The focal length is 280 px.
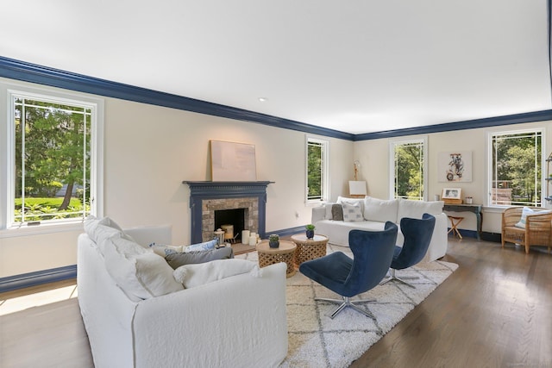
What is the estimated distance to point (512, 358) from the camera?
6.55 feet

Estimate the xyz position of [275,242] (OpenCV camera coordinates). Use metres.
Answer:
(-0.01, 0.73, 3.52)

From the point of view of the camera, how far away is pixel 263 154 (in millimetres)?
5688

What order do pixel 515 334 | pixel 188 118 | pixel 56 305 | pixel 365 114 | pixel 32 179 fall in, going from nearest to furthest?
pixel 515 334 → pixel 56 305 → pixel 32 179 → pixel 188 118 → pixel 365 114

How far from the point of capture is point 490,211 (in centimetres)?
582

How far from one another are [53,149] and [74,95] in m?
0.73

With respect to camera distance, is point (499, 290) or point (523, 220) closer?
point (499, 290)

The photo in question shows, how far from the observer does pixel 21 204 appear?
10.8ft

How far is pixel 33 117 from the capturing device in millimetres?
3375

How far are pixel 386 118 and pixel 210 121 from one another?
3530mm

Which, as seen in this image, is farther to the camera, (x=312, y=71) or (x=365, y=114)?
(x=365, y=114)

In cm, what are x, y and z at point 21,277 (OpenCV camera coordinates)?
(-293, 107, 326)

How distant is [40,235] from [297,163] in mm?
4556

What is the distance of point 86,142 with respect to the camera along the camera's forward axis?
372 cm

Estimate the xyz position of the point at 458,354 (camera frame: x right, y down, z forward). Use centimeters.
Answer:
(132, 124, 205)

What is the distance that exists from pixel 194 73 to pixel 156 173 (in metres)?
1.61

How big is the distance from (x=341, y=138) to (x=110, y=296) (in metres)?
6.76

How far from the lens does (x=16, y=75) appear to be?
10.5ft

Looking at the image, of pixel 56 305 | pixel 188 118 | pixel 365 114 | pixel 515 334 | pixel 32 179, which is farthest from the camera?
pixel 365 114

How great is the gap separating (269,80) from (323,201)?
157 inches

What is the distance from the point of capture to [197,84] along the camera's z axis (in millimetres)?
3930

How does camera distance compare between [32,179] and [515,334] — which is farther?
[32,179]

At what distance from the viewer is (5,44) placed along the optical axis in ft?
9.05
